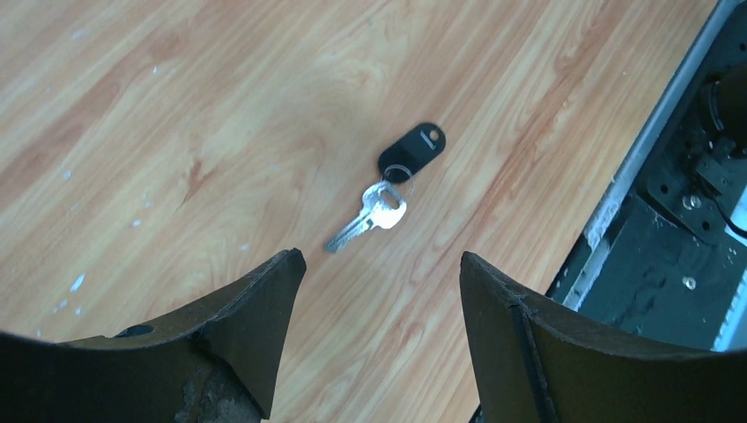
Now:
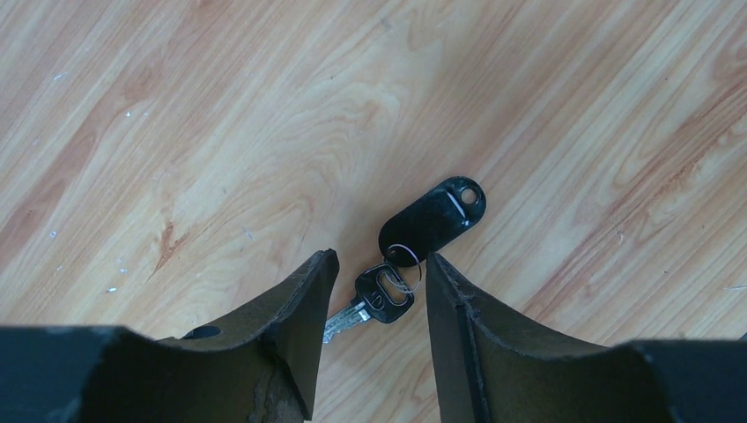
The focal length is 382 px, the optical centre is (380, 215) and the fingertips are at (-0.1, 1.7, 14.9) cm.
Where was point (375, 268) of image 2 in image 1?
[376, 186]
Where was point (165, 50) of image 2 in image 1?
[191, 22]
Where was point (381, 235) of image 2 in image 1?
[379, 163]
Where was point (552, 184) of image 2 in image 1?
[482, 128]
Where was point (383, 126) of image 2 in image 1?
[373, 89]
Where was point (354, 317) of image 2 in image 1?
[363, 225]
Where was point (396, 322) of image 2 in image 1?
[394, 226]
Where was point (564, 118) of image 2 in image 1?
[484, 88]
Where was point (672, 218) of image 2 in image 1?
[548, 148]
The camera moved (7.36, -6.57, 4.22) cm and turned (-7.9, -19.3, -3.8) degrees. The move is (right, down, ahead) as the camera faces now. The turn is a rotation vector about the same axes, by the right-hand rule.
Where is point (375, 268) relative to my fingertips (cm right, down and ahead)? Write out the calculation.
Same point in image 1: (376, 186)
Lens distortion: small
With the camera's turn undone = (376, 186) rotated by (7.9, 19.3, 3.8) degrees = (515, 133)
Shift in x = 515 − 375 = 140 px
Pixels from centre = 515 − 380 = 135 px
Depth = (focal length × move right − pixels from centre × move ahead) ÷ shift = (382 × 7.36 − 135 × 4.22) ÷ 140 = (2811.52 − 569.7) ÷ 140 = 2241.82 ÷ 140 = 16.0 cm
Right of the camera = (x − centre x) × depth ÷ focal length = (375 − 380) × 16.0 ÷ 382 = -0.2 cm
Down from the camera = (y − centre y) × depth ÷ focal length = (268 − 215) × 16.0 ÷ 382 = 2.2 cm
From the fingertips = (right, down, depth) − fingertips = (-0.2, 2.2, 16.0) − (-0.1, 1.7, 14.9) = (-0.1, 0.5, 1.1) cm
Would closing now pinch that exact spot? maybe
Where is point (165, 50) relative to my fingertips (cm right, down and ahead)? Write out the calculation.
Same point in image 1: (191, 22)
Lens distortion: small
With the camera's turn undone = (191, 22) rotated by (7.9, 19.3, 3.8) degrees = (338, -34)
Shift in x = 338 − 165 = 173 px
Pixels from centre = 338 − 380 = -42 px
Depth = (focal length × move right − pixels from centre × move ahead) ÷ shift = (382 × 7.36 − (-42) × 4.22) ÷ 173 = (2811.52 − (-177.24)) ÷ 173 = 2988.76 ÷ 173 = 17.3 cm
Right of the camera ≈ -9.9 cm
Down from the camera ≈ -7.5 cm
From the fingertips = (right, down, depth) − fingertips = (-9.9, -7.5, 17.3) − (-0.1, 1.7, 14.9) = (-9.8, -9.2, 2.4) cm
Would closing now pinch that exact spot? no
